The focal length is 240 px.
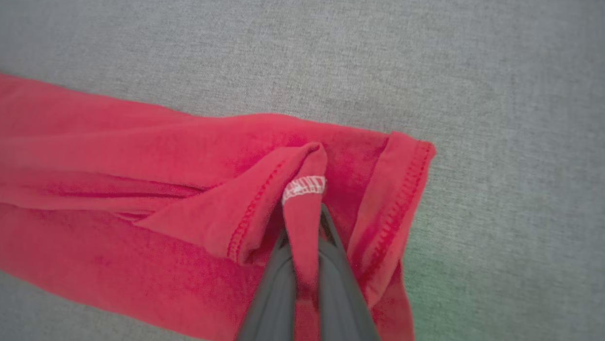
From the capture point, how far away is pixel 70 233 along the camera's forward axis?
12.5 centimetres

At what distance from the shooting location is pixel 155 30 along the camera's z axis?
0.544 feet

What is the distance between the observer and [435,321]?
0.355 feet

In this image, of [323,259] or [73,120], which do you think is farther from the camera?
[73,120]

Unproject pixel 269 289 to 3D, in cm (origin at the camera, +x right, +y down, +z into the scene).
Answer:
(-0.9, 3.1, 6.3)

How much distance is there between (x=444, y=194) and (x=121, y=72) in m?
0.21

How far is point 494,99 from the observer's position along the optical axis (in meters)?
0.13

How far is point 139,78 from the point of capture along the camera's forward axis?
0.16 m

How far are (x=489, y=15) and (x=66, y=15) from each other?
1.069ft

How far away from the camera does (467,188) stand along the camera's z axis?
118 millimetres

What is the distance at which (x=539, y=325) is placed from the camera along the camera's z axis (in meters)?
0.10

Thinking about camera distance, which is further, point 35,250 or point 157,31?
point 157,31

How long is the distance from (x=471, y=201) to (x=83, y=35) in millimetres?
289

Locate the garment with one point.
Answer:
[138,159]

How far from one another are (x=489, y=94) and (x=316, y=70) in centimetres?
9.8

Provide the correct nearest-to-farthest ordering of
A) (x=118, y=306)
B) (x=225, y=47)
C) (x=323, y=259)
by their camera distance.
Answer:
(x=323, y=259)
(x=118, y=306)
(x=225, y=47)

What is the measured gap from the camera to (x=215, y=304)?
11.1 cm

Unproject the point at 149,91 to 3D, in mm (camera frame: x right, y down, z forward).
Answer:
(-99, -51, 152)
